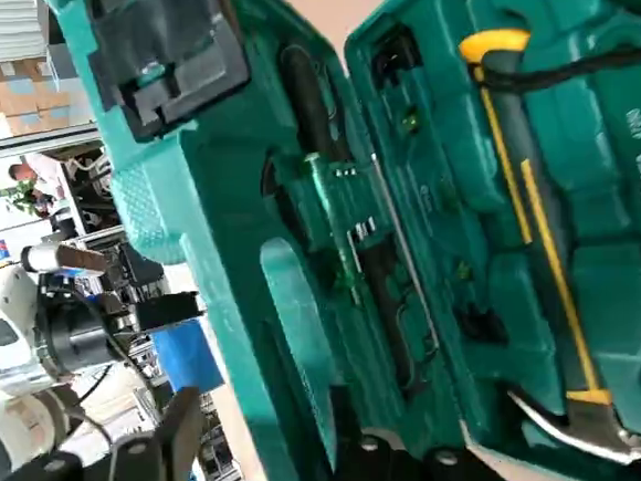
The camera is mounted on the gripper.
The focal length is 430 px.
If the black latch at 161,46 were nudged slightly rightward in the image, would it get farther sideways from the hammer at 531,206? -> no
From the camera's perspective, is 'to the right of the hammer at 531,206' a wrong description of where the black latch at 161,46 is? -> yes
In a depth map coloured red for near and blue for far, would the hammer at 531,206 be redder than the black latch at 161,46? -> no
